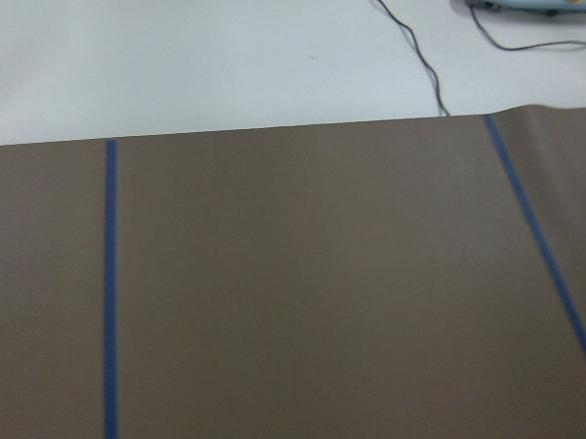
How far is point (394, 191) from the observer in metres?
0.44

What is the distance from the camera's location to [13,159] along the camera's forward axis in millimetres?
433

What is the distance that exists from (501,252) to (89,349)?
36.7 cm

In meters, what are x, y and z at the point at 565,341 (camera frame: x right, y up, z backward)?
(0.233, -0.104, -0.382)

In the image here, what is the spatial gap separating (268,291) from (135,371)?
123 millimetres

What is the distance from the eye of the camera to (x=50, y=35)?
636mm

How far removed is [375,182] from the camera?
440mm

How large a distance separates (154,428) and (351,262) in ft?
0.68

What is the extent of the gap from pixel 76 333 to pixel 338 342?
215 millimetres

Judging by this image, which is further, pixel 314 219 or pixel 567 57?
pixel 567 57

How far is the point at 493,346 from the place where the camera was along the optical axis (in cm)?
37.8

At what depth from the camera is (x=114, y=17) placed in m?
0.66

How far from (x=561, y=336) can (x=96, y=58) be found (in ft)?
2.09

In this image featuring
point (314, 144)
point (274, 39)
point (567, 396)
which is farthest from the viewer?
point (274, 39)

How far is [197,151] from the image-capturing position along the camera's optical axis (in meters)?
0.45

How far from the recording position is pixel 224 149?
0.45 metres

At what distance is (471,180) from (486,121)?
0.08 m

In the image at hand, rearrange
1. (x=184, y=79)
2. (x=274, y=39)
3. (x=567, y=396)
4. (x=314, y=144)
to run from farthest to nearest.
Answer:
(x=274, y=39), (x=184, y=79), (x=314, y=144), (x=567, y=396)

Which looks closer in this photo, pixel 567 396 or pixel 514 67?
pixel 567 396

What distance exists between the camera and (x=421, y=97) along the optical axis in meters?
0.62

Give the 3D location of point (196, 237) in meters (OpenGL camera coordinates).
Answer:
(-0.087, -0.016, -0.408)

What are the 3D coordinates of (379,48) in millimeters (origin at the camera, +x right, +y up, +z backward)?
(126, 249, -659)
